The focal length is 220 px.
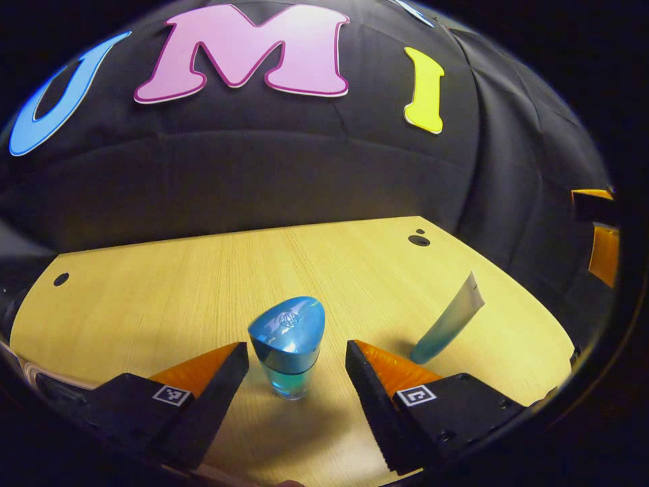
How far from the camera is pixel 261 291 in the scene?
303mm

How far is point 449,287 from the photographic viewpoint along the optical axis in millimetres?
336

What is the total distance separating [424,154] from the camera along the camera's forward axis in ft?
1.547

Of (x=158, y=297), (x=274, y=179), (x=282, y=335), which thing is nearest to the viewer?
(x=282, y=335)

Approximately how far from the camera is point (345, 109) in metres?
0.329

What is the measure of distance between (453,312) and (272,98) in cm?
40.6

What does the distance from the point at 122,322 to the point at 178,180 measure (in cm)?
28.7

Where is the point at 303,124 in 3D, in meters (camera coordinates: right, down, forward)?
(-0.031, -0.233, 0.327)

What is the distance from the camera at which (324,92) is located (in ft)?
0.964

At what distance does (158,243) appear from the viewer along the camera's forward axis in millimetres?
381

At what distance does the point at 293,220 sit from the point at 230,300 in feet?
0.844

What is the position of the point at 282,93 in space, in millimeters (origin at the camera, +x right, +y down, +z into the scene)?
(-59, -277, 271)

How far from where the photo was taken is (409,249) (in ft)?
1.465

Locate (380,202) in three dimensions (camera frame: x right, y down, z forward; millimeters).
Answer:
(141, -116, 531)

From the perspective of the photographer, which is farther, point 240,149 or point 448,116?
point 448,116

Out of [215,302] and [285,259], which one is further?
[285,259]

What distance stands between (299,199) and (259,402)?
40.3 centimetres

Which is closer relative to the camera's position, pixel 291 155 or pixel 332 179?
pixel 291 155

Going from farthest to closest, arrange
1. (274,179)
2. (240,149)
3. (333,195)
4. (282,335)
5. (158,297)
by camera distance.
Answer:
1. (333,195)
2. (274,179)
3. (240,149)
4. (158,297)
5. (282,335)

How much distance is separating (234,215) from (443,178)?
1.901 ft

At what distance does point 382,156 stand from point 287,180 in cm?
21.5

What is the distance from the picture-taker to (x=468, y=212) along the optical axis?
0.691 meters

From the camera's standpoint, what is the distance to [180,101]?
0.687ft
